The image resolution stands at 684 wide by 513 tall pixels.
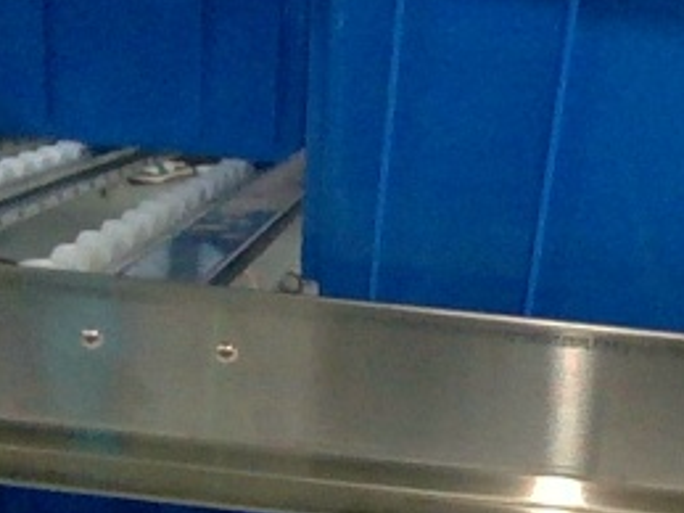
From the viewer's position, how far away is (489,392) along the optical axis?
16.65 inches

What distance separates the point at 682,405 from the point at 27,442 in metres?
0.274

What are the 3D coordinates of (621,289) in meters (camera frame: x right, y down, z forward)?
(0.116, 0.014, 0.436)

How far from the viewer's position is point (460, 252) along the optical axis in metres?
0.439

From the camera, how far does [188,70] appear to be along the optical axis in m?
0.919

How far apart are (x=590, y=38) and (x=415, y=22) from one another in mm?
66

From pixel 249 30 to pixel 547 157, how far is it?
20.62 inches

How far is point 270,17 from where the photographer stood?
2.934 ft

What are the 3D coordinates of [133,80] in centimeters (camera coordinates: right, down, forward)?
(-17.1, -14.4, 93.0)

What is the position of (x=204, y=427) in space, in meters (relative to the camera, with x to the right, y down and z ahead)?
(-0.057, 0.072, 0.448)

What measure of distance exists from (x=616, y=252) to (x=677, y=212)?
0.094 feet

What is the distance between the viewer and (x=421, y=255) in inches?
17.37

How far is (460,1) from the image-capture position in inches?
16.20

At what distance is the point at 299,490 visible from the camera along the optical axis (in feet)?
1.467

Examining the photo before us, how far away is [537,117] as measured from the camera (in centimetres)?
41.9

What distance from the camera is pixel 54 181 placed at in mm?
870
